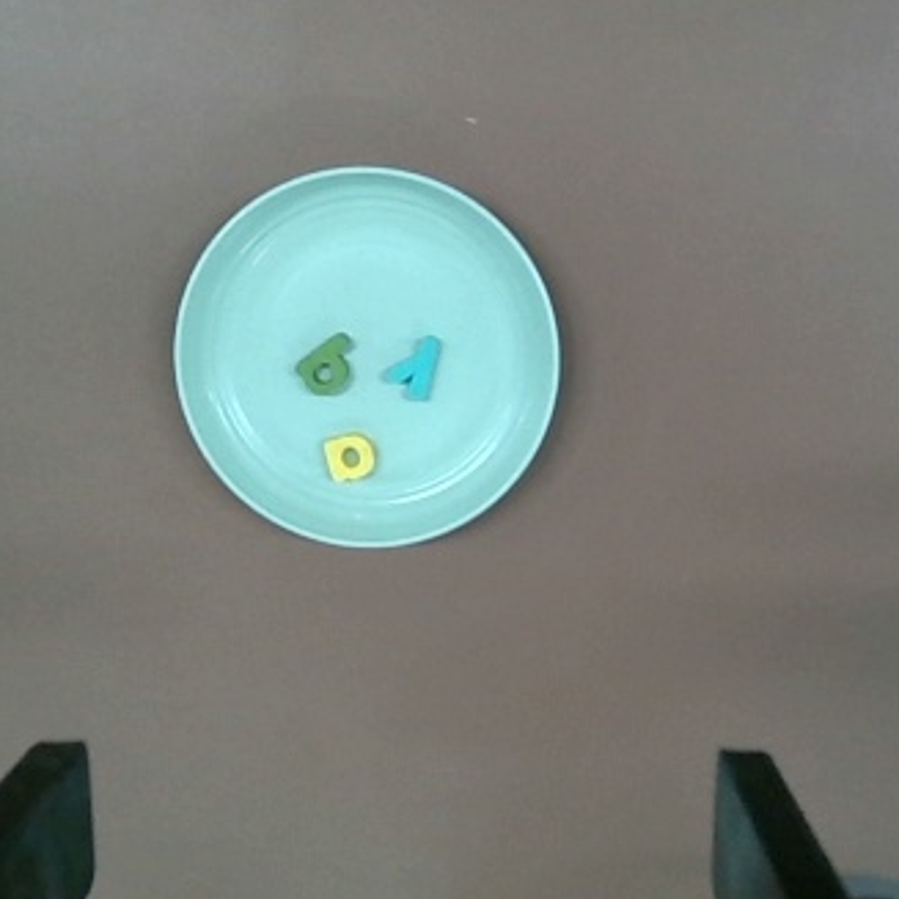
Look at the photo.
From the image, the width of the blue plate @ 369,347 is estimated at 197 mm.
